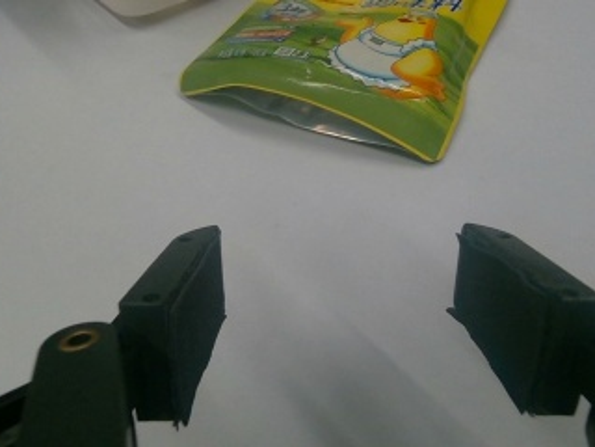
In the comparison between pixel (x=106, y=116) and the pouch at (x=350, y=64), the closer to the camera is the pouch at (x=350, y=64).
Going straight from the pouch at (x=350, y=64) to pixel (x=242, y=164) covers 7 centimeters.
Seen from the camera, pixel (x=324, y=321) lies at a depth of 14 centimeters.
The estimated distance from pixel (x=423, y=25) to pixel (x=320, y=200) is 12 centimeters.
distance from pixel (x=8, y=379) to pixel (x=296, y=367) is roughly 10 centimeters
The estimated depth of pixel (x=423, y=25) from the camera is 21 centimeters.
